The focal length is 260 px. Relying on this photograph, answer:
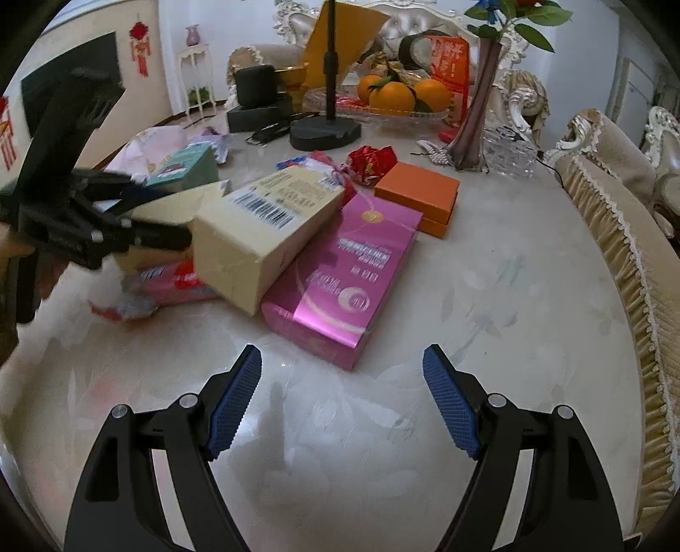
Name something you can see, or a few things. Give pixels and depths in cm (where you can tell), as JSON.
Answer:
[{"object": "glass holder", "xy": [510, 155]}, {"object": "purple vase", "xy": [476, 111], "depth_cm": 26.1}, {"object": "orange box", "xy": [419, 195], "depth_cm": 20.9}, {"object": "marble table", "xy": [489, 297], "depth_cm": 17.6}, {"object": "pink box", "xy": [344, 280], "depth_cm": 14.5}]

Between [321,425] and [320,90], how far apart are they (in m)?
0.617

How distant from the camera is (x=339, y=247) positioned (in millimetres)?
161

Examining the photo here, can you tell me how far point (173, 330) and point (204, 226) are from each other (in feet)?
0.280

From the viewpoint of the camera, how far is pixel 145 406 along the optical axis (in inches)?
4.47

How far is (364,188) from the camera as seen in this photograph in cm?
26.4

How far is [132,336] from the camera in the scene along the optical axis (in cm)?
14.3

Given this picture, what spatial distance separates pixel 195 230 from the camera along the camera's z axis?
0.395 ft

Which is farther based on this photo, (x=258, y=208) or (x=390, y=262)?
(x=390, y=262)

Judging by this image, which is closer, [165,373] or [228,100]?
[165,373]

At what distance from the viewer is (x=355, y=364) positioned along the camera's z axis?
14.3cm

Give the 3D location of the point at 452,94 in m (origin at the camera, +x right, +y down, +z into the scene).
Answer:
(0.222, -0.376, 0.395)

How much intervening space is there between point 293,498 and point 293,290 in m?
0.113

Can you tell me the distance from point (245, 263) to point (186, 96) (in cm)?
380.1

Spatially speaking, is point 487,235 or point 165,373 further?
point 487,235

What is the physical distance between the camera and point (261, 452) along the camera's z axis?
0.355ft

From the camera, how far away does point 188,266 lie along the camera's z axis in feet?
0.515

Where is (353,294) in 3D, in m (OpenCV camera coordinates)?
(0.005, 0.008, 0.139)
